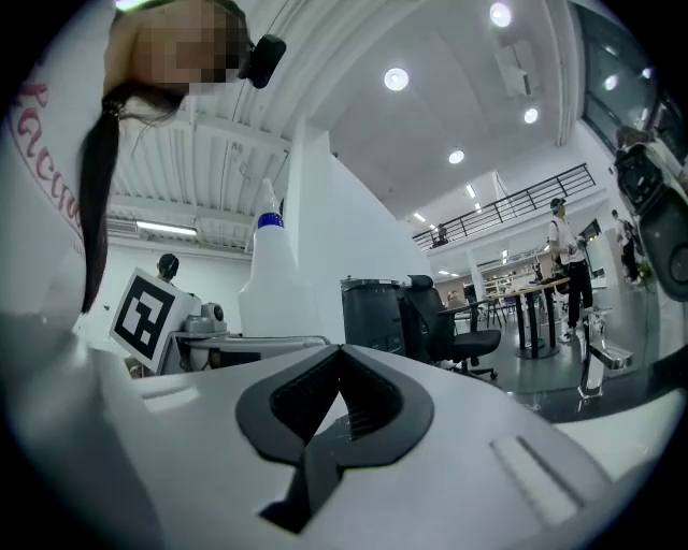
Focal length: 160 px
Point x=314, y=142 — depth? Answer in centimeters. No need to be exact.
Around 95 cm.
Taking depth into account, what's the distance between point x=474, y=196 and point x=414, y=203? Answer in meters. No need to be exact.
Around 2.53 m.
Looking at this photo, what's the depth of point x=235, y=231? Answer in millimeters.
Around 2845 mm.
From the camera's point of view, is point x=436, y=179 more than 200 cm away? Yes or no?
Yes.
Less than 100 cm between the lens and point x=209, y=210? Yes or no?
No.
